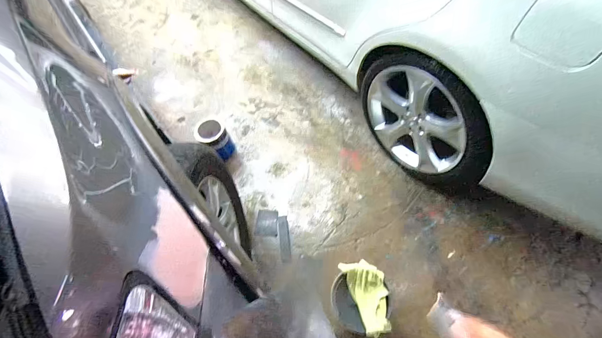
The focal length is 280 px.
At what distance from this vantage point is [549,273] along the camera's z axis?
4.231 feet

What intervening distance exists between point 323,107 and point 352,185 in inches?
24.06

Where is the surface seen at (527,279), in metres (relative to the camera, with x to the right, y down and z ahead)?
(1.048, 0.512, 1.288)

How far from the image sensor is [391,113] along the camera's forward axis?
1.441m

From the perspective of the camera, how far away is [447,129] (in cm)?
119.9

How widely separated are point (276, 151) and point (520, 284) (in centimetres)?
139.3

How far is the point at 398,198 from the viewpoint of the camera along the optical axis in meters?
1.431

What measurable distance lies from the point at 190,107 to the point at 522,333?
7.015 feet

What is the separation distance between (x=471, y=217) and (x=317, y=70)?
4.414 feet

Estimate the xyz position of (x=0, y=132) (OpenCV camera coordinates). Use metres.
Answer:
(-0.677, -0.083, 0.627)

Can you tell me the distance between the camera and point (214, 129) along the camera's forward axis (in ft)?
5.002

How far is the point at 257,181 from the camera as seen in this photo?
159.3 cm

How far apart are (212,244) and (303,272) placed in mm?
832

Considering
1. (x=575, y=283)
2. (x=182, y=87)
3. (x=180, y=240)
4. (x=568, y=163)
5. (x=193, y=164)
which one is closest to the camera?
(x=180, y=240)

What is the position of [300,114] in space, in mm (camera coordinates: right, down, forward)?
(-5, -360, 1839)

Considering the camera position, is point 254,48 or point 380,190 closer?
point 380,190

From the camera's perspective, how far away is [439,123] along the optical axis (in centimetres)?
121.6

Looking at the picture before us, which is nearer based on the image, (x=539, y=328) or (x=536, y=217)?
(x=539, y=328)

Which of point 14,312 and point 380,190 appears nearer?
point 14,312

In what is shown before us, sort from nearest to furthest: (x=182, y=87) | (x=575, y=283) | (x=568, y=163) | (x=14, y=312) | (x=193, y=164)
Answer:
(x=14, y=312) < (x=193, y=164) < (x=568, y=163) < (x=575, y=283) < (x=182, y=87)

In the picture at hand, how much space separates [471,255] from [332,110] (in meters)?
1.130

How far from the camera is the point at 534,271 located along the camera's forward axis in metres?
1.297

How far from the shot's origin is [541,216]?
1.275 m
